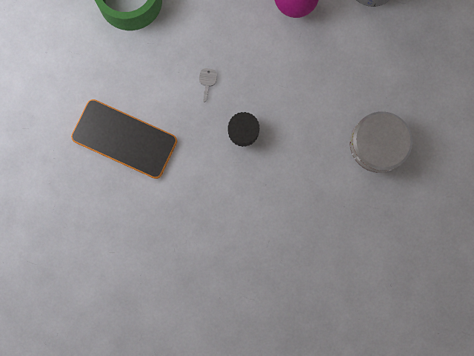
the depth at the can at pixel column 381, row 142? ~90.6 cm
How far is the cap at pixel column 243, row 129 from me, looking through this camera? ~91.4 cm
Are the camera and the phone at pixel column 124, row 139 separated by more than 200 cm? No
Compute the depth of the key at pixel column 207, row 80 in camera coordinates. ~94.8 cm
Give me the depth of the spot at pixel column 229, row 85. ~95.1 cm
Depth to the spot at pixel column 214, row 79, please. ~94.8 cm
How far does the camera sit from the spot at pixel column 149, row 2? ~91.6 cm
